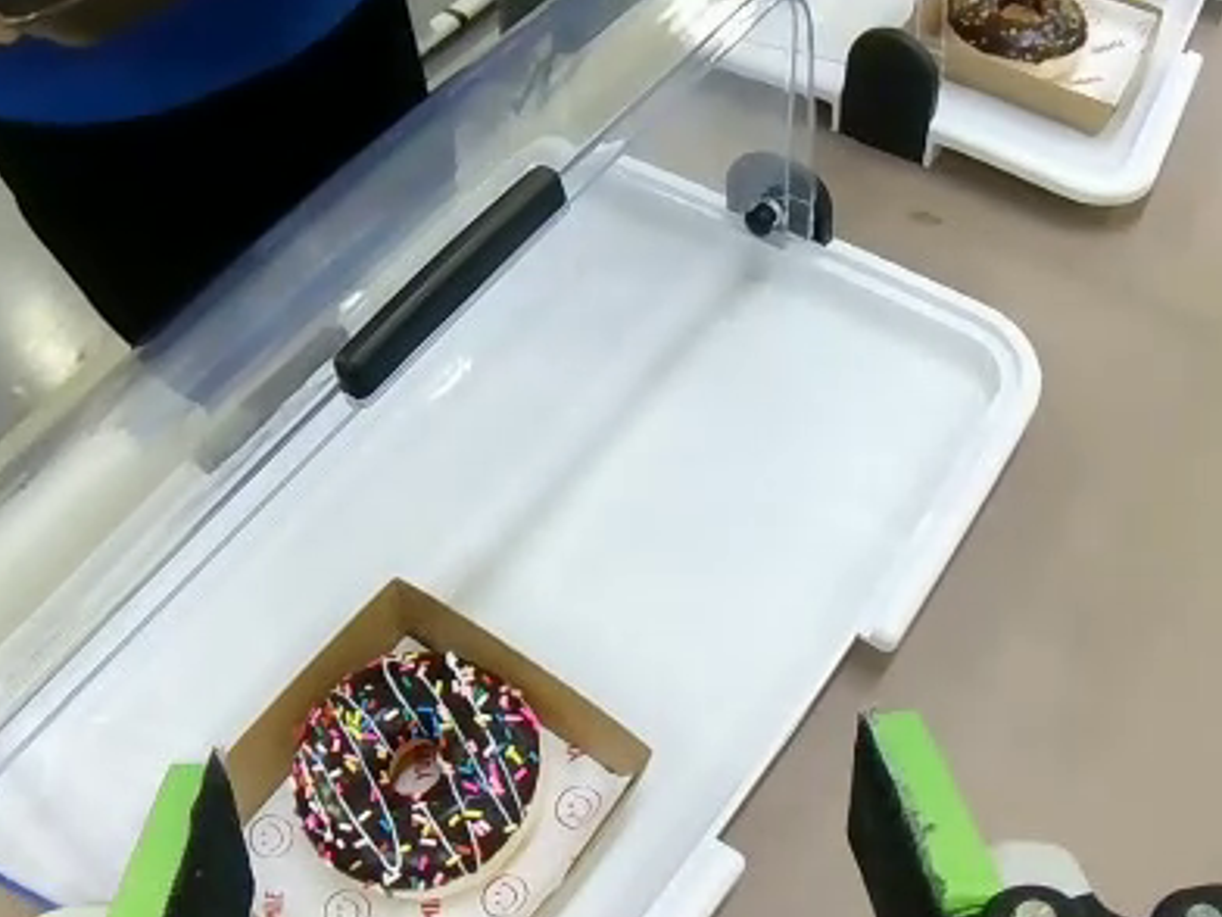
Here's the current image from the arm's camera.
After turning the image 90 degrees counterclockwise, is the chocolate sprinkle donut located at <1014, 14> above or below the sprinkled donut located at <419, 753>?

above

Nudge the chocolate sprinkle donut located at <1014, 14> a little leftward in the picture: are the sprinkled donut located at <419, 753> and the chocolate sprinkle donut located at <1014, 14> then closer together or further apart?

closer together

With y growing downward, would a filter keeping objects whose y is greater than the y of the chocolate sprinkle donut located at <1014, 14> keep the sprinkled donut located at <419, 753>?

yes

